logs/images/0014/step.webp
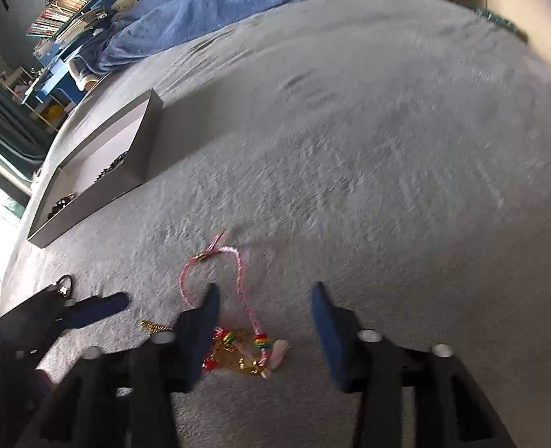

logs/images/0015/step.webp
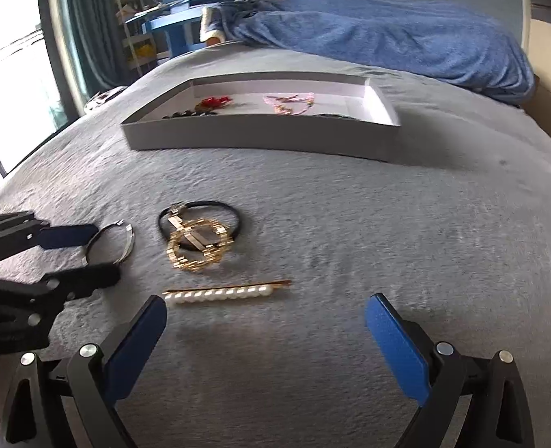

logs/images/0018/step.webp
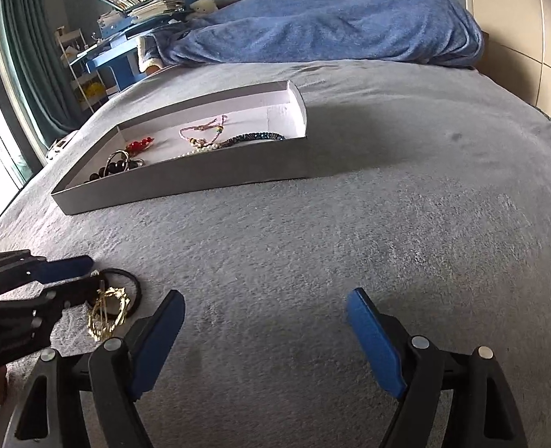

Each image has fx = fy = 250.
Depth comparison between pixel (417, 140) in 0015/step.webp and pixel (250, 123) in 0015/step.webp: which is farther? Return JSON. {"estimate": "pixel (417, 140) in 0015/step.webp"}
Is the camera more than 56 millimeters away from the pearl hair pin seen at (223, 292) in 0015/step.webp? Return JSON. {"estimate": true}
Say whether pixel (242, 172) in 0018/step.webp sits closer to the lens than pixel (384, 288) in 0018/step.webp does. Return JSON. {"estimate": false}
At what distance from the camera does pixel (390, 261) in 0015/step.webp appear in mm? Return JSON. {"estimate_mm": 137}
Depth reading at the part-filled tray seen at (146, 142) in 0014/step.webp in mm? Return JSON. {"estimate_mm": 269}
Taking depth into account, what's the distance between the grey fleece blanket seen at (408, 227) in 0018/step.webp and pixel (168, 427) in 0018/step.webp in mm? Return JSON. {"estimate_mm": 183}
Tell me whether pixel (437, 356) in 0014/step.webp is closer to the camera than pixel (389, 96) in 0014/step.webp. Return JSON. {"estimate": true}
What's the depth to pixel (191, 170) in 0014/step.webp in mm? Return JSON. {"estimate_mm": 230}
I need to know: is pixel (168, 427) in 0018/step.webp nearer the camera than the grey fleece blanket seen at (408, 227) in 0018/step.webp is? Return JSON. {"estimate": true}
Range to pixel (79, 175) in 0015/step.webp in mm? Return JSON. {"estimate_mm": 235}
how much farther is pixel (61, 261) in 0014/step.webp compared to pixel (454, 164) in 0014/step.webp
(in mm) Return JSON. {"estimate_mm": 110}
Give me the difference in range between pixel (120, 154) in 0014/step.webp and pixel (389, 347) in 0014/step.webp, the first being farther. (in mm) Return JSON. {"estimate_mm": 247}
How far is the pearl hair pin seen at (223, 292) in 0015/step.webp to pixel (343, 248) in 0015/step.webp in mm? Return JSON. {"estimate_mm": 74}
